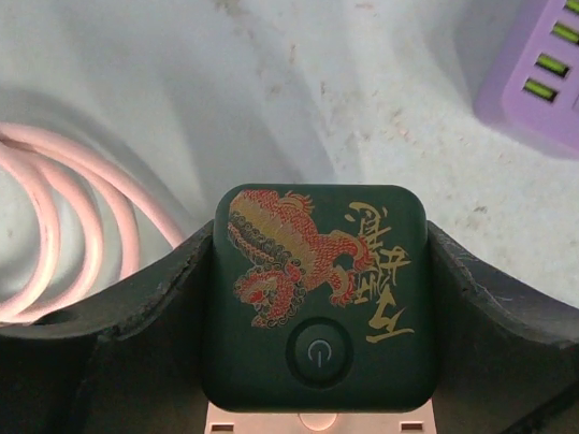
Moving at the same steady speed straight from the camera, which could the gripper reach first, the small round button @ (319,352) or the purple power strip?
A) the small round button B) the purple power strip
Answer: A
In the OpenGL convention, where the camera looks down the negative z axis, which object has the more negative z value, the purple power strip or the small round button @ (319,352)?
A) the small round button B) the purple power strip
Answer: B
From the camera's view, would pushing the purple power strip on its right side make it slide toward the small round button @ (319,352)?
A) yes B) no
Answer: A
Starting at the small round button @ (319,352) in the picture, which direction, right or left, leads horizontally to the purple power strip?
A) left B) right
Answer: B
